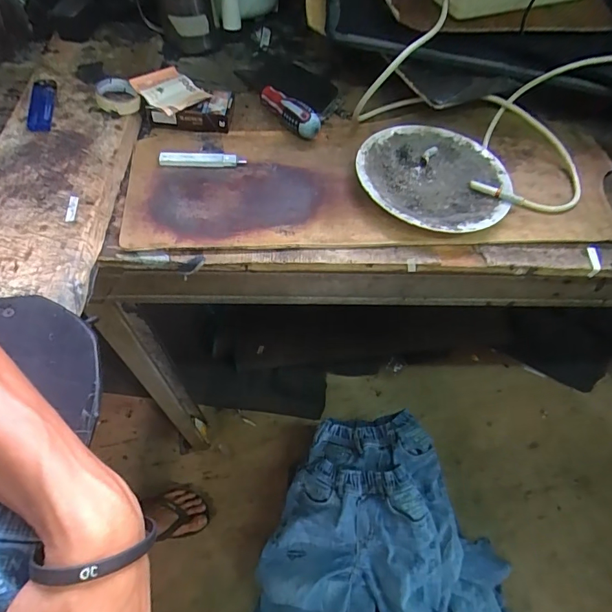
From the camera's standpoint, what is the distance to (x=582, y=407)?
1193 millimetres

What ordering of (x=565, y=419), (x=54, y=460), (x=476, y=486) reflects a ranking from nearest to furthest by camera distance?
(x=54, y=460), (x=476, y=486), (x=565, y=419)

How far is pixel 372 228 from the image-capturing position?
1.402 ft

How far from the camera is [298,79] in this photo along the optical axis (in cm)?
58.3

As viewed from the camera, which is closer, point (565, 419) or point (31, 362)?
point (31, 362)

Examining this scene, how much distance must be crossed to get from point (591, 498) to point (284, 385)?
857 millimetres

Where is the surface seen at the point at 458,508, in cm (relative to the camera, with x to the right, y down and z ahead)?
(38.4, 51.2, 102.9)

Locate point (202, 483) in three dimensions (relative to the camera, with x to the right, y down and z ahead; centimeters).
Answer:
(-26.2, 45.0, 103.5)

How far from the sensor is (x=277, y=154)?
477mm

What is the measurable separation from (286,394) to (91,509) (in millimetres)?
919

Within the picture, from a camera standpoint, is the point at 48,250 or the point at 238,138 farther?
the point at 238,138

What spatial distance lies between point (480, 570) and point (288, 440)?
20.42 inches

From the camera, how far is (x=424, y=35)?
0.460m

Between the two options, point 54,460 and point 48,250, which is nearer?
point 54,460

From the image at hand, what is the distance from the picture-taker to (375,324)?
1.061 m

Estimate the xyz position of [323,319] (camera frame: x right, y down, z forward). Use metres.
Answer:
(0.044, 0.034, 1.053)

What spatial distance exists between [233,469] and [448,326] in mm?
672

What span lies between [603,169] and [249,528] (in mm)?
999

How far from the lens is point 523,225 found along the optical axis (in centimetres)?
44.7

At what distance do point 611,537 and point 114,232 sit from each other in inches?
51.49

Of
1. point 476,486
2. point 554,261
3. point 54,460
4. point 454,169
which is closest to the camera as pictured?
point 54,460

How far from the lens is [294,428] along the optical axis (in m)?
1.116

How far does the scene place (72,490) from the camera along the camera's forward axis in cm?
22.1
